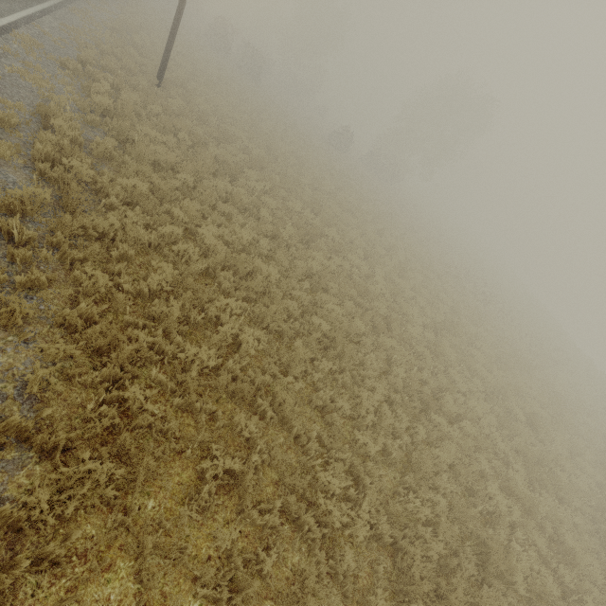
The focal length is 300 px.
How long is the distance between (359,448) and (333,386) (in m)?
1.46

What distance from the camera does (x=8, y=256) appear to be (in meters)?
4.80

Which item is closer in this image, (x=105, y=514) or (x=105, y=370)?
(x=105, y=514)

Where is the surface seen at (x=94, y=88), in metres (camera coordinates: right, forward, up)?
(-7.02, 10.19, 7.21)

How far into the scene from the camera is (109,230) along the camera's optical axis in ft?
21.0

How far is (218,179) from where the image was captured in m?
10.6

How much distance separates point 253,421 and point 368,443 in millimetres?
2335

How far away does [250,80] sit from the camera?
34.4m

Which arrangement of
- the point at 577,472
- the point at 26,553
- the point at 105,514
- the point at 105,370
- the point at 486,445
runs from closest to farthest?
the point at 26,553 → the point at 105,514 → the point at 105,370 → the point at 486,445 → the point at 577,472

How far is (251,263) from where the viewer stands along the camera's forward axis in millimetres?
8055

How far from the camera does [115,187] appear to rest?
7328 mm

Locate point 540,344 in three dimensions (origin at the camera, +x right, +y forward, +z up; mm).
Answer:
(17809, 22750, -3093)

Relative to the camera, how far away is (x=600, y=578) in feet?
23.5

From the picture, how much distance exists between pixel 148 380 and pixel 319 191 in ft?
50.2

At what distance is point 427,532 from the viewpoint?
222 inches

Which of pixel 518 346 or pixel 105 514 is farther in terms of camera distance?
pixel 518 346

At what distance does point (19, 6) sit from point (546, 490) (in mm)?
25688

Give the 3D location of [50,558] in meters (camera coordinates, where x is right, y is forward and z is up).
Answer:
(-2.50, 3.00, -2.52)

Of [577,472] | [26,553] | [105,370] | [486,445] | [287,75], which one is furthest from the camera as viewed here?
[287,75]

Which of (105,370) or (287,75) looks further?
(287,75)

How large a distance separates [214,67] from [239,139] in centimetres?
1615

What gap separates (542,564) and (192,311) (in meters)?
9.35
